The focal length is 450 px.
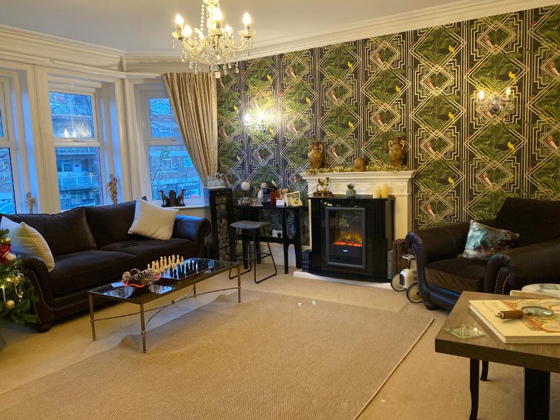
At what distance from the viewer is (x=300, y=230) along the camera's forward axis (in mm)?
5380

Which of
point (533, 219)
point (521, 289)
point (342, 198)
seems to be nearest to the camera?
point (521, 289)

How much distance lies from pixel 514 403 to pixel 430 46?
3370mm

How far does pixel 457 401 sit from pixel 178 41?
4447mm

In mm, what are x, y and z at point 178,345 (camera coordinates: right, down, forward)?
(-727, 969, 3233)

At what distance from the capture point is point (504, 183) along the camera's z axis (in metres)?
4.21

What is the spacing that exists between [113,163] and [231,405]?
4072 millimetres

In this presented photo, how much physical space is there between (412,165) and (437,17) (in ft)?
4.70

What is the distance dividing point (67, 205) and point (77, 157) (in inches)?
22.9

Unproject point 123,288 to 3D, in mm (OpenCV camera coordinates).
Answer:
(-1183, 594, 3427)

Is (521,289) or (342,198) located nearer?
(521,289)

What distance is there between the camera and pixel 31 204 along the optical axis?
4836 millimetres

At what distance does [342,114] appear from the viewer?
5036 mm

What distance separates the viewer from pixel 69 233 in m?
4.45

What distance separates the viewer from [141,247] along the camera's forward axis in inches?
180

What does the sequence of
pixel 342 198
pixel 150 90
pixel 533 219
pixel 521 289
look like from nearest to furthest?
pixel 521 289
pixel 533 219
pixel 342 198
pixel 150 90

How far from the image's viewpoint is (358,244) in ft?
15.4

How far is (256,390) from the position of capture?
2.59 m

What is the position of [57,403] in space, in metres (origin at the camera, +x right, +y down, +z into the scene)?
(-1.24, 1.08, 2.52)

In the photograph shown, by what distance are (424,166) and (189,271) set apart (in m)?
2.56

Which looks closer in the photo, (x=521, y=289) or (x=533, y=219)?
(x=521, y=289)

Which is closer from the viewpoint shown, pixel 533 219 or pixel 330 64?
pixel 533 219

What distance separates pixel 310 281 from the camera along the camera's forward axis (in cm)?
488
